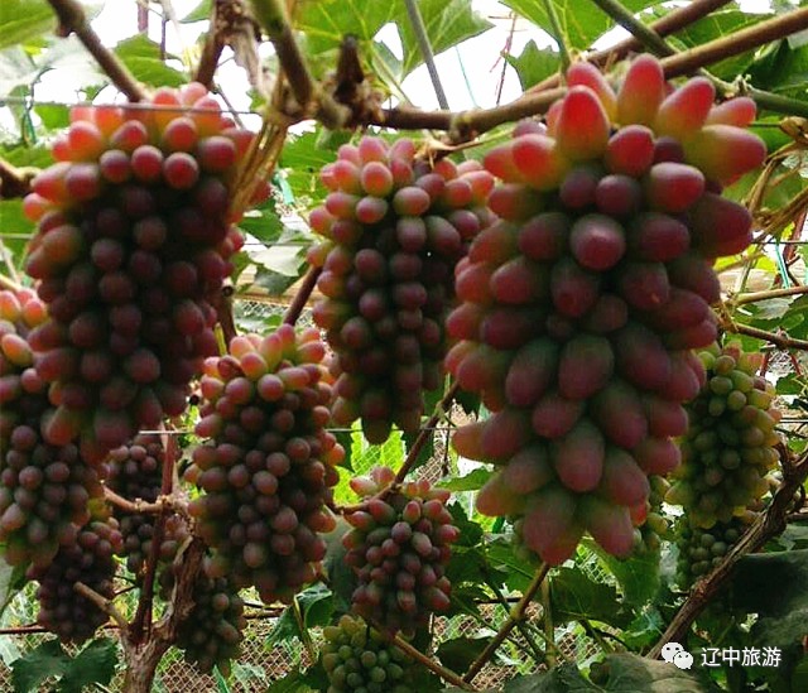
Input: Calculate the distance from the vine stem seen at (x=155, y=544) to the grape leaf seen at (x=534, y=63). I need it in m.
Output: Somewhere around 0.50 m.
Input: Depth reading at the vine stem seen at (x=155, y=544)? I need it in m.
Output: It's 1.28 m away.
